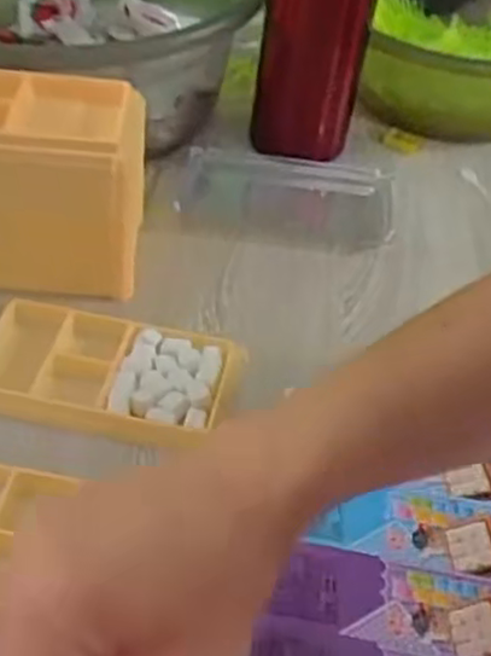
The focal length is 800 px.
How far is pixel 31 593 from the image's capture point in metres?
0.231

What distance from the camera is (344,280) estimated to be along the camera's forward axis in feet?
1.630

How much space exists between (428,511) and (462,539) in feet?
0.063

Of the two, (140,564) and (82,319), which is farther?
(82,319)

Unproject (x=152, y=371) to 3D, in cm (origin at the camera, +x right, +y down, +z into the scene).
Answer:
(-4.8, 2.3, 41.1)

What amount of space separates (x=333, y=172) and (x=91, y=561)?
1.320ft

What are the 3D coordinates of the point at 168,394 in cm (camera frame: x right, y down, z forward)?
(-3.9, 3.4, 40.0)

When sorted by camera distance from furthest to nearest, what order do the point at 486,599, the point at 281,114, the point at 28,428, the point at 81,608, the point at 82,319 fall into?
the point at 281,114 > the point at 82,319 > the point at 28,428 > the point at 486,599 > the point at 81,608

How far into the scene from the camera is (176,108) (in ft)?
1.771

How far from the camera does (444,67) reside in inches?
22.41

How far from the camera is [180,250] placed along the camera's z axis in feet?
1.717

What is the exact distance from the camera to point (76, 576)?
9.12 inches

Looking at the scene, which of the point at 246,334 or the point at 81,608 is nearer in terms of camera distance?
the point at 81,608

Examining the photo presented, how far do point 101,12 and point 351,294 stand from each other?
0.377 meters

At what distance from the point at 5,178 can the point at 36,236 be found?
0.036 metres

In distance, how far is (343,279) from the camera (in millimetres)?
498

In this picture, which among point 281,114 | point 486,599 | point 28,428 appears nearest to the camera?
point 486,599

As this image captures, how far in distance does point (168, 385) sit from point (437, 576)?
0.157 metres

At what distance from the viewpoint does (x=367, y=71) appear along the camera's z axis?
0.603 m

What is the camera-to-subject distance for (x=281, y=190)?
1.874 feet

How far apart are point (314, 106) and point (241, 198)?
0.292 ft

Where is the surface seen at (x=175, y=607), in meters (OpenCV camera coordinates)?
(-0.021, 0.084, 0.234)
